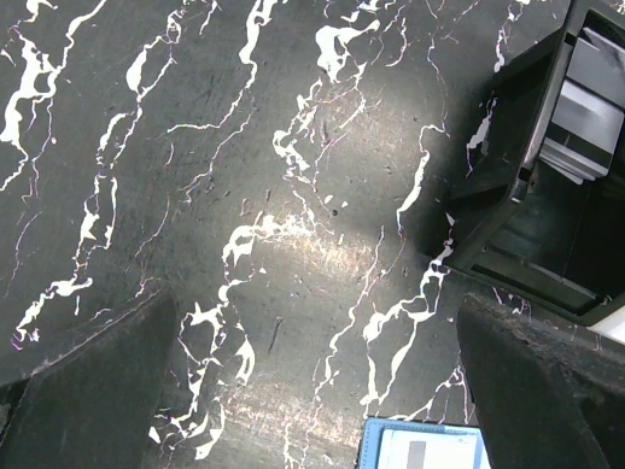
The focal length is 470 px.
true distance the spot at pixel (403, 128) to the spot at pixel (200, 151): 14.1 cm.
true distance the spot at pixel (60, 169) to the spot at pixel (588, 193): 37.4 cm.
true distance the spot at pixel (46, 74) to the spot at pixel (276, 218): 16.5 cm.
